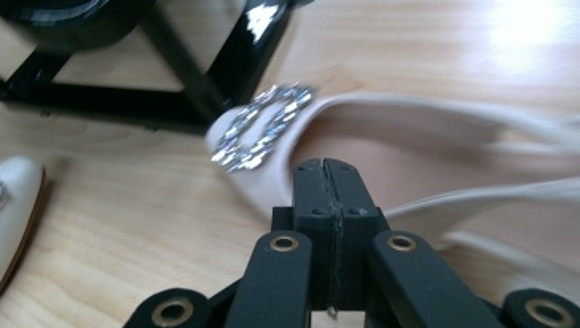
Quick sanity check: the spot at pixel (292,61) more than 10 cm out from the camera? yep
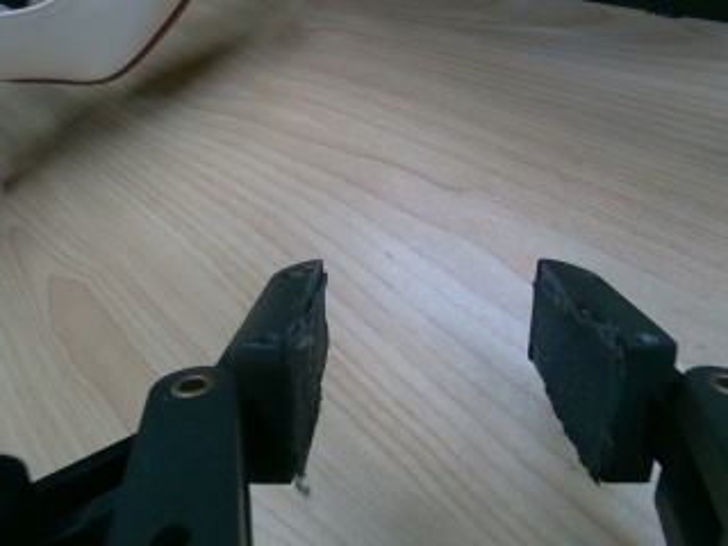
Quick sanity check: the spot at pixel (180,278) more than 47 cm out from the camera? nope
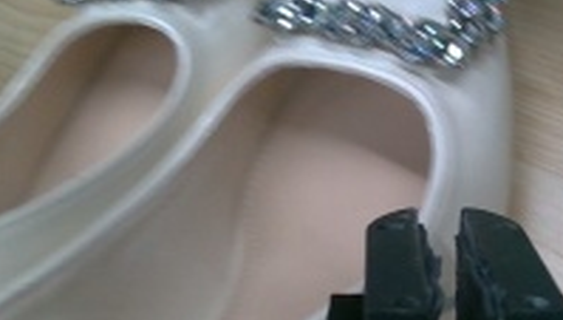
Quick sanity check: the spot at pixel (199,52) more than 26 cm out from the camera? nope
